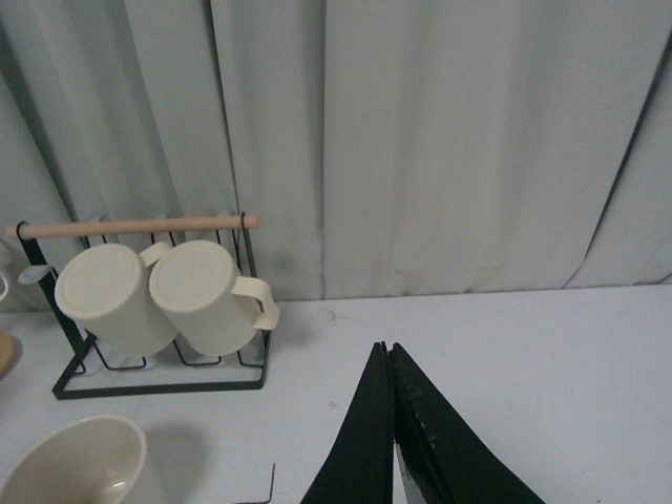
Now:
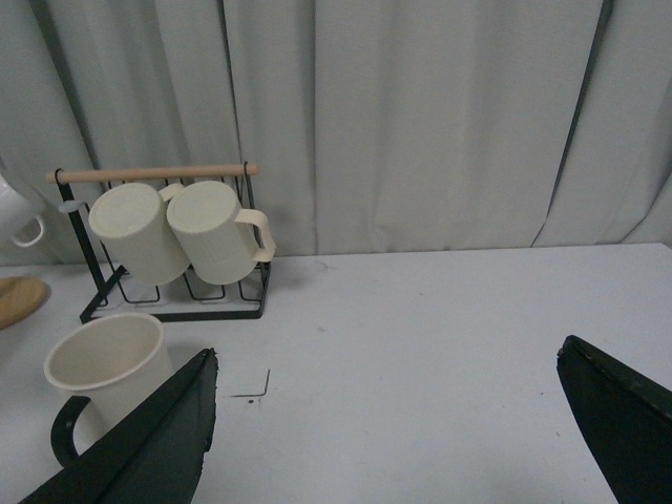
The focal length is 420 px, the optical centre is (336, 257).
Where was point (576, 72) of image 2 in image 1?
[634, 104]
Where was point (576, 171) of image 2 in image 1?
[622, 211]
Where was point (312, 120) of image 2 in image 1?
[320, 158]
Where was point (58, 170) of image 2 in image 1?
[20, 224]
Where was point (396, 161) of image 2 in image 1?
[417, 202]
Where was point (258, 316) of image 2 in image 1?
[260, 386]
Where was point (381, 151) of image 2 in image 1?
[400, 192]
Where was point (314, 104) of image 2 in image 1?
[323, 141]
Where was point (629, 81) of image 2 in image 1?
out of view
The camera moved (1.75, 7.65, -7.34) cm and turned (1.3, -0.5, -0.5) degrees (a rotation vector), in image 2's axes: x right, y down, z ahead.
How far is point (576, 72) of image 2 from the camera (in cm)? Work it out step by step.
Same point in image 1: (634, 104)
Lens distortion: small
Corrected for the turn = (634, 104) rotated by (-1.3, 0.5, 0.5) degrees = (638, 116)
Parallax in x = 638 − 576 = 62 px
Pixels from centre = 638 − 336 = 302 px
Depth = (focal length × move right − pixels from centre × move ahead) ÷ parallax = (420 × 1.75 − 302 × (-7.34)) ÷ 62 = (735 − (-2216.68)) ÷ 62 = 2951.68 ÷ 62 = 47.6 cm
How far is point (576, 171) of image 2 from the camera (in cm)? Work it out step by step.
Same point in image 1: (622, 211)
Lens distortion: small
Corrected for the turn = (622, 211) rotated by (-1.3, 0.5, 0.5) degrees = (627, 223)
Parallax in y = 223 − 171 = 52 px
Pixels from centre = 223 − 257 = -34 px
Depth = (focal length × move down − pixels from centre × move ahead) ÷ parallax = (420 × 7.65 − (-34) × (-7.34)) ÷ 52 = (3213 − 249.56) ÷ 52 = 2963.44 ÷ 52 = 57.0 cm
